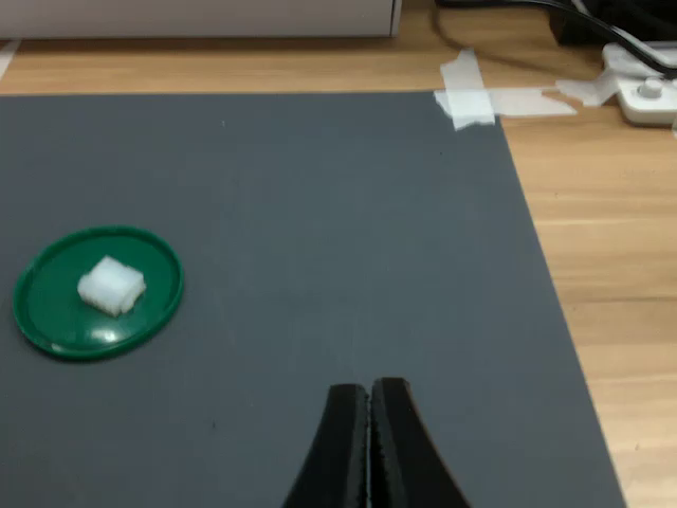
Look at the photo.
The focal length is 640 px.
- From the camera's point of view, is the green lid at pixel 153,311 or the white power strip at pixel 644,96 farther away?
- The white power strip
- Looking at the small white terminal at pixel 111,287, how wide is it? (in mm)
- 28 millimeters
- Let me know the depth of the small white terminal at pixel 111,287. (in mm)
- 335 millimeters
